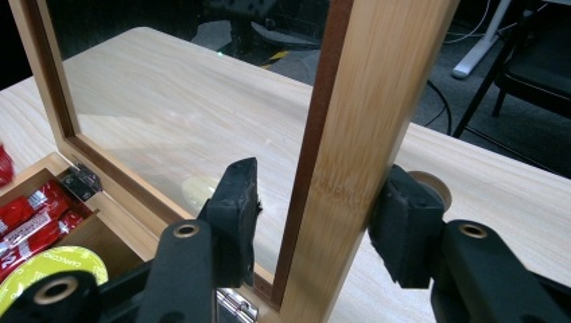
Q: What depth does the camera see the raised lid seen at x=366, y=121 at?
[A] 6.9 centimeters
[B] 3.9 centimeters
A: A
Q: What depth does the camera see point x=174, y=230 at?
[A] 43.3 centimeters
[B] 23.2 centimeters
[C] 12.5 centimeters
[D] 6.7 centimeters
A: D
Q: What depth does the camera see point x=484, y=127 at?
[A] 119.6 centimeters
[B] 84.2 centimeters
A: A
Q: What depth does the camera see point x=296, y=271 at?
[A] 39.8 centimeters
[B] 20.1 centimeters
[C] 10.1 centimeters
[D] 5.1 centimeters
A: C
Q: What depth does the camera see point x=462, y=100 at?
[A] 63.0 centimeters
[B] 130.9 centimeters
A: B
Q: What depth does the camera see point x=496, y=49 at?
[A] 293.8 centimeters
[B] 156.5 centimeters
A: B
